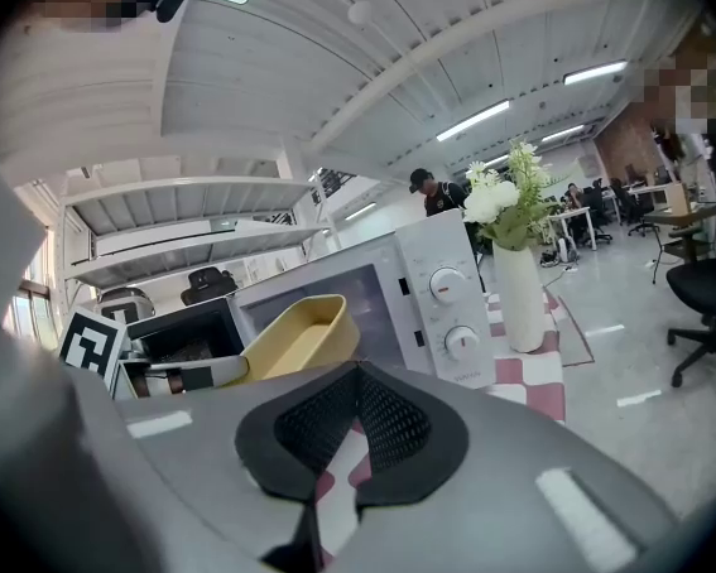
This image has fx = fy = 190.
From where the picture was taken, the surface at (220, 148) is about 1.519 m away.
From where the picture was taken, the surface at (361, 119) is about 2.111 m away.
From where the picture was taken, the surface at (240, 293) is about 0.330 m away.
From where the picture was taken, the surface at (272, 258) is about 4.740 m away.
